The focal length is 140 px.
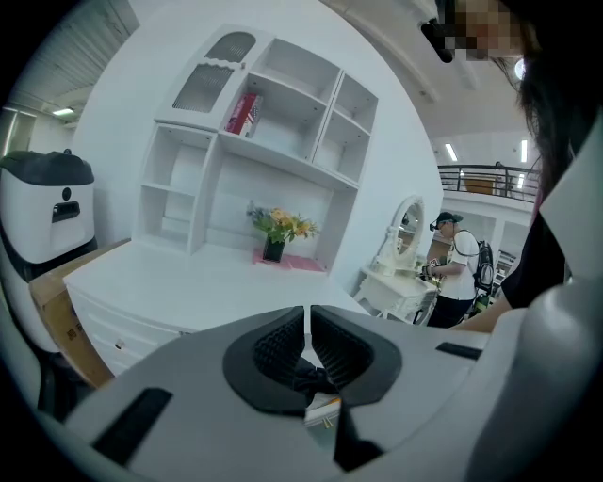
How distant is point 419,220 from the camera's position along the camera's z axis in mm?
1379

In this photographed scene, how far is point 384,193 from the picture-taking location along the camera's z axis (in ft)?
3.625

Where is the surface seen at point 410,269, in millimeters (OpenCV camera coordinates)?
(1239, 356, 1408)

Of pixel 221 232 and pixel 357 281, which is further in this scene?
pixel 357 281

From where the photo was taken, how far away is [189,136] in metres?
0.423

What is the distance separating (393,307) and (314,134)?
1222 mm

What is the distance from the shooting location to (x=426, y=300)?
1.094 meters

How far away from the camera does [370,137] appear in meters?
0.649

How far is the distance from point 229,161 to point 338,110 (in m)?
0.806

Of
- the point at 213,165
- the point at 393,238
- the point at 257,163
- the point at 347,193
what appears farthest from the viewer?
the point at 393,238

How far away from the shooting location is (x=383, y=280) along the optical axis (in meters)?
1.045

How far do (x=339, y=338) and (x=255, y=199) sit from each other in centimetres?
78.3

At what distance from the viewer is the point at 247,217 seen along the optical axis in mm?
755

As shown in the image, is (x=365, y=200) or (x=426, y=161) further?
(x=426, y=161)

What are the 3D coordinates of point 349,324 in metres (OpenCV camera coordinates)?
(0.027, 0.051, 0.075)

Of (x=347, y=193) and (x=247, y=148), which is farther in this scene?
(x=347, y=193)

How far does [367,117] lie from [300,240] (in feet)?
2.971

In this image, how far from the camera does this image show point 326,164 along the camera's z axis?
848mm

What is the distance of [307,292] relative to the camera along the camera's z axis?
556 millimetres

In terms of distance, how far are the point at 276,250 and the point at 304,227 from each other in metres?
0.207

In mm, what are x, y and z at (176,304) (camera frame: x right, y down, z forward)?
(-309, 160, 260)

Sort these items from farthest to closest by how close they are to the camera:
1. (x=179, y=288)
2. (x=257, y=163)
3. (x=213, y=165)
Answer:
(x=257, y=163)
(x=213, y=165)
(x=179, y=288)

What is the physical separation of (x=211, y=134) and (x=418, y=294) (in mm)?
1642
